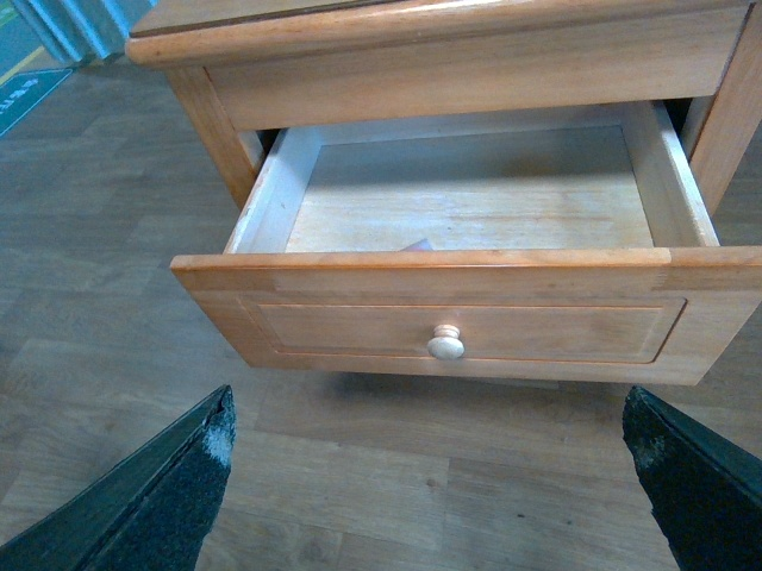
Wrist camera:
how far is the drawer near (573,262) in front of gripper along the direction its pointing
Looks like 16.1 centimeters.

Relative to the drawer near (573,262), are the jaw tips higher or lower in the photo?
In the photo, the jaw tips appear lower than the drawer near (573,262).

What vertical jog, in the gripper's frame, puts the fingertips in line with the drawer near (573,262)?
Move 4.8 centimeters down.

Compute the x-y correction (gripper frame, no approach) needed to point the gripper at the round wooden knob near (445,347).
Shift 3.5 centimeters right and 12.6 centimeters down.

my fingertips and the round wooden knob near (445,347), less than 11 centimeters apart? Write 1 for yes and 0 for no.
0

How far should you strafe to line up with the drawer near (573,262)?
Best guess: 9.8 centimeters right.

